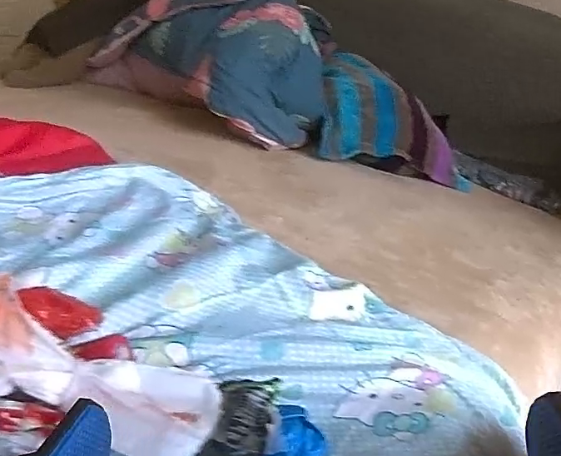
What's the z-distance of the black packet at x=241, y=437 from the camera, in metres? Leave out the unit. 0.286
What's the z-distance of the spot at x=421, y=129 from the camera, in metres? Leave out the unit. 1.230
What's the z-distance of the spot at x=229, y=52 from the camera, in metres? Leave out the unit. 1.088
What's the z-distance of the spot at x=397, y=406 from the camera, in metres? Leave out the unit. 0.379
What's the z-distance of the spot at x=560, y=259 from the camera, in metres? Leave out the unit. 0.909
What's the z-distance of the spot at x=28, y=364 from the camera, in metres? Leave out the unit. 0.249
